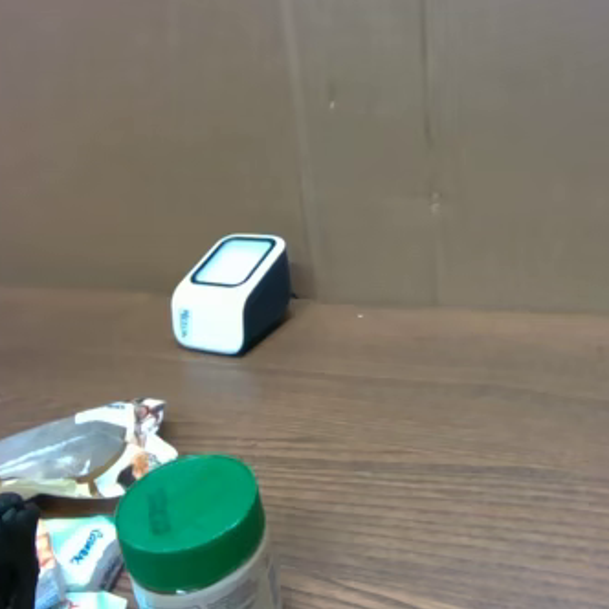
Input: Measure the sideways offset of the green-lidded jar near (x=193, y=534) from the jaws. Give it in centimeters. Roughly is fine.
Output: left: 7 centimeters
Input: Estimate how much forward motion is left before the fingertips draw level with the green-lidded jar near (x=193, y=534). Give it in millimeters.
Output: ~119 millimeters
